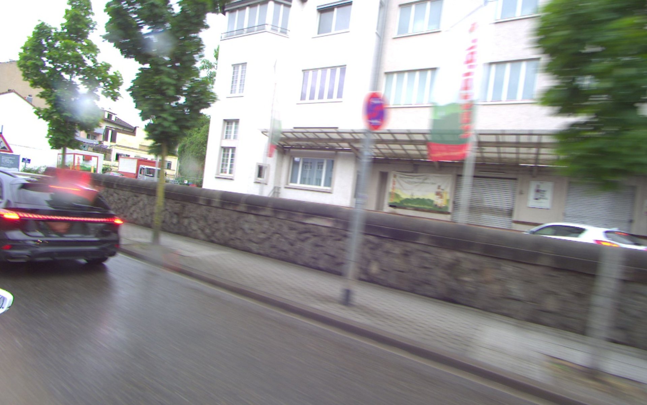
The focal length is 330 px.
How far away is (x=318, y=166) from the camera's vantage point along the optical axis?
72.0ft

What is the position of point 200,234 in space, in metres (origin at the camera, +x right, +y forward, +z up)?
(-3.70, 9.90, -0.64)

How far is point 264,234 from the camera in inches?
337

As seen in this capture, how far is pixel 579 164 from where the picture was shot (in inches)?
160

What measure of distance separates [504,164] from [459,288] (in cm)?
1385

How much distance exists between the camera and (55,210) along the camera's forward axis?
4.82 m

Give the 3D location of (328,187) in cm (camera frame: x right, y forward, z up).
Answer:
(20, 2149, 152)

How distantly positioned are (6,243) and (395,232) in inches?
240

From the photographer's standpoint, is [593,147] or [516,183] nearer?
[593,147]

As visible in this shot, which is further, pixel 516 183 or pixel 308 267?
pixel 516 183

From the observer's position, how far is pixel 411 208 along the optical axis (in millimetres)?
19465

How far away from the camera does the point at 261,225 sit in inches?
340

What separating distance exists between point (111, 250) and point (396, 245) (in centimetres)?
513

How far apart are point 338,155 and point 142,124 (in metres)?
13.7

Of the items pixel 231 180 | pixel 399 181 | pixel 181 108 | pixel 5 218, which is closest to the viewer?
pixel 5 218

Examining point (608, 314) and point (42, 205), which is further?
point (42, 205)

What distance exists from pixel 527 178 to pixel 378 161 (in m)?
7.87

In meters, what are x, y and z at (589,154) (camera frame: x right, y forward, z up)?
(2.89, 3.63, 0.61)

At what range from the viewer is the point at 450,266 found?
20.0ft

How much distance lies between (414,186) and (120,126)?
3028 inches

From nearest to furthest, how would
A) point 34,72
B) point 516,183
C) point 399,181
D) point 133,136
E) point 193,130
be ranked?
1. point 193,130
2. point 34,72
3. point 516,183
4. point 399,181
5. point 133,136

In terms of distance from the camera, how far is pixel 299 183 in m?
22.2

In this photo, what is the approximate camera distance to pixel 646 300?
15.7 ft
